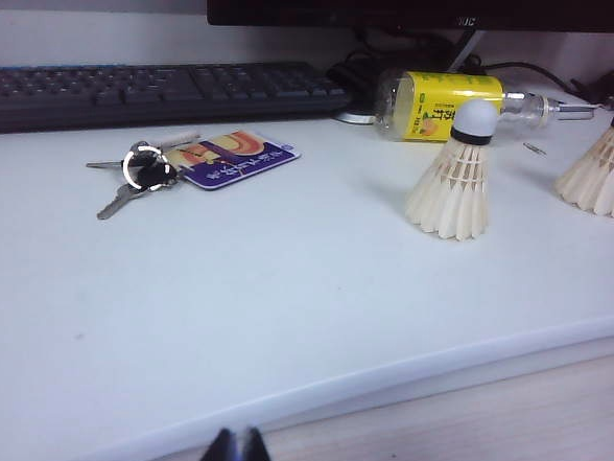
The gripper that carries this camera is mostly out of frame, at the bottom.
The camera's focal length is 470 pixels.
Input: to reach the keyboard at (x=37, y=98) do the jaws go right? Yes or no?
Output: No.
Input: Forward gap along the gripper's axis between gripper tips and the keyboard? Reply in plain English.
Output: Around 35.8 cm to go.
